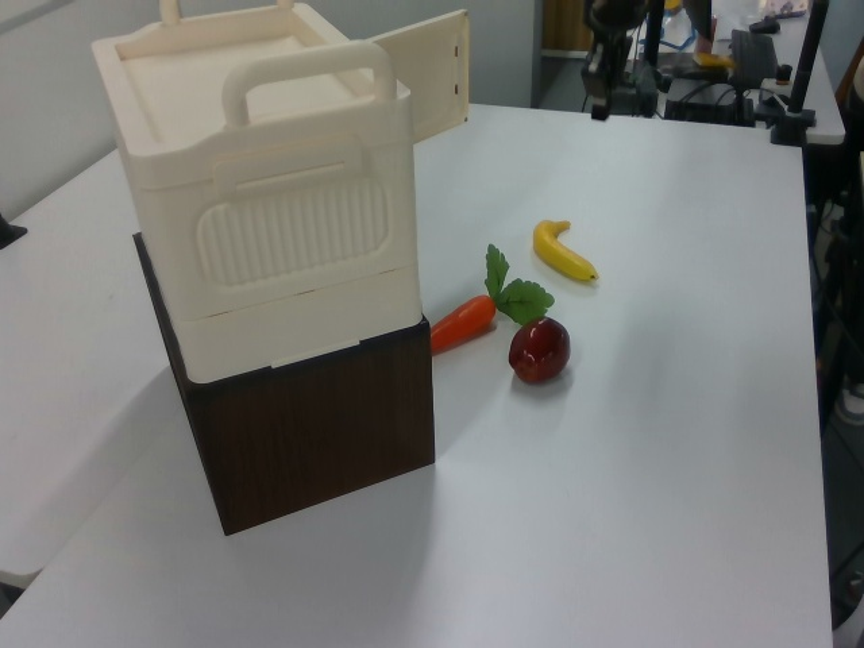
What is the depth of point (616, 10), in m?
0.98
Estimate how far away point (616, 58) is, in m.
1.03
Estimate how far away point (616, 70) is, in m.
1.05
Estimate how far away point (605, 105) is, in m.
1.09
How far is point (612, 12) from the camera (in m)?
0.98
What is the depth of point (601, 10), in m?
0.99
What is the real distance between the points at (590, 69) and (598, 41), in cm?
3.5
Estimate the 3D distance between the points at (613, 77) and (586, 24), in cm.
7.7
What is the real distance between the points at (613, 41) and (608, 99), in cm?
8.4
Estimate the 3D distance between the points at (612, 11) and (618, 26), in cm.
2.0
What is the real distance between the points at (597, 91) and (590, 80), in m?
0.03
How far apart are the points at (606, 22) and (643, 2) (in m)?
0.05
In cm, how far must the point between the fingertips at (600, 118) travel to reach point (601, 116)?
1.7
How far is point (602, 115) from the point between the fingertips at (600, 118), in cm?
1.9
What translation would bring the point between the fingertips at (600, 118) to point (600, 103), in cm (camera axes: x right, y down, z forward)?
-0.5, -1.3, -2.5
